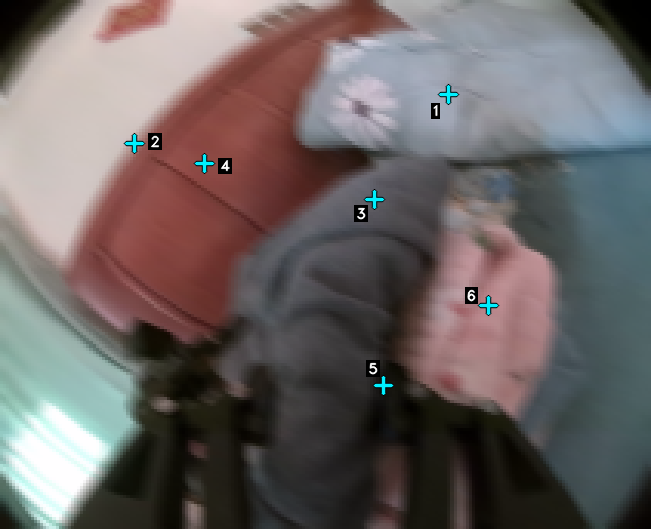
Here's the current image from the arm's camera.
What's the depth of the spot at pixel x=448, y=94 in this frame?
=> The camera is 12.0 inches from the spot at pixel x=448, y=94.
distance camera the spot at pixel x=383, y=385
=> About 3.2 inches.
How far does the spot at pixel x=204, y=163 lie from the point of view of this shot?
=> The spot at pixel x=204, y=163 sits about 19.7 inches away.
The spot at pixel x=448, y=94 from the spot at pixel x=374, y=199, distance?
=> Estimated: 15.8 inches.
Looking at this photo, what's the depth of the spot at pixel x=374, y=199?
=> About 4.1 inches from the camera.
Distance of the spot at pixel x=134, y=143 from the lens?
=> Looks like 21.9 inches.
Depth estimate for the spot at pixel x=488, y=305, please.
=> It's 3.4 inches away.
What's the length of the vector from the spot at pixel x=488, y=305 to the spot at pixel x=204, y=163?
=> approx 24.3 inches
